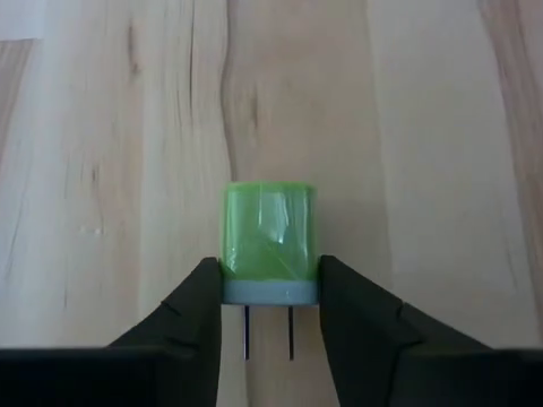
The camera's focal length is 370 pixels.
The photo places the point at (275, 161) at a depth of 12.8 centimeters.
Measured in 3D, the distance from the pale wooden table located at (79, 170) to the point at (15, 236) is 3.3 centimeters.
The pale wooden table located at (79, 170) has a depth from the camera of 12.8 centimeters.
